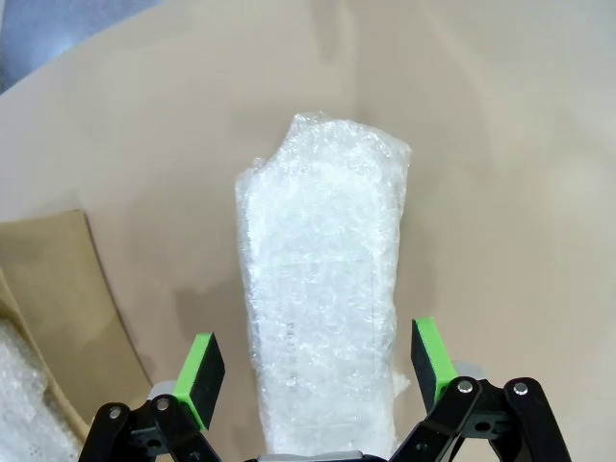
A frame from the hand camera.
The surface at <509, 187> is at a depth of 19.3 cm.
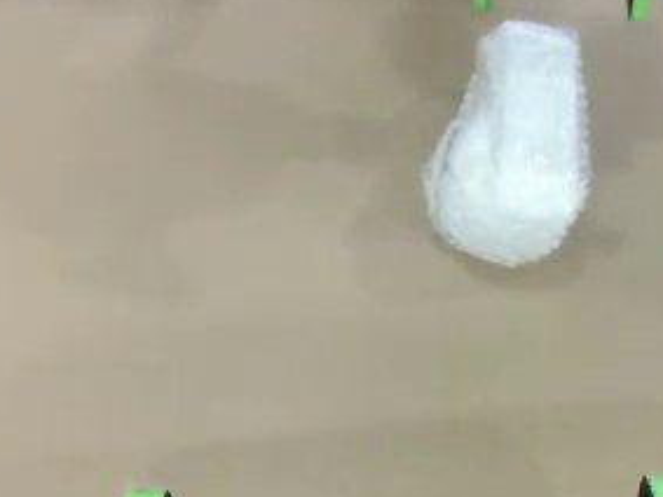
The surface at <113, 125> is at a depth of 60.2 cm.
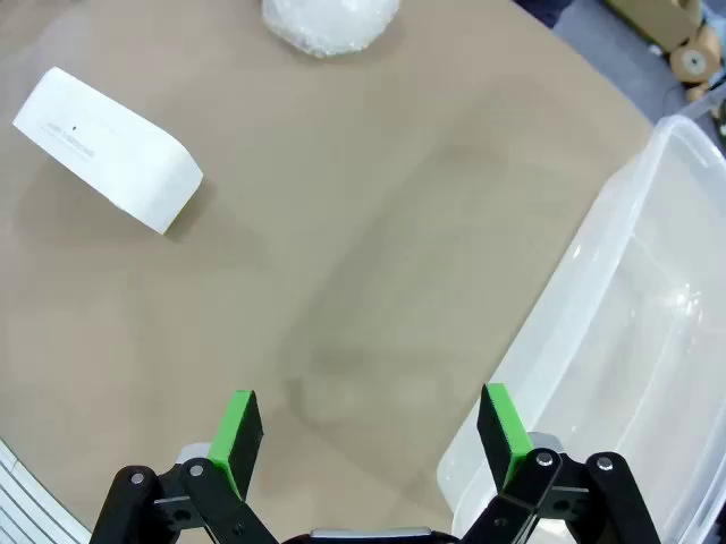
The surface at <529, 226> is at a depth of 29.5 cm.
